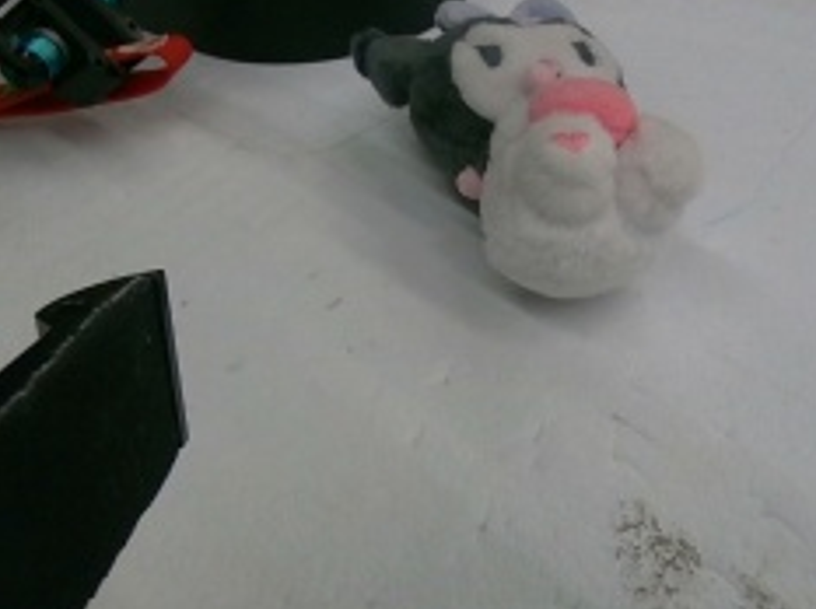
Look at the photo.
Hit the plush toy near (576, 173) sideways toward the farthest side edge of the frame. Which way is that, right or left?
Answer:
left
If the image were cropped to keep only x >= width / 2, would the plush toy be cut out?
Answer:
no
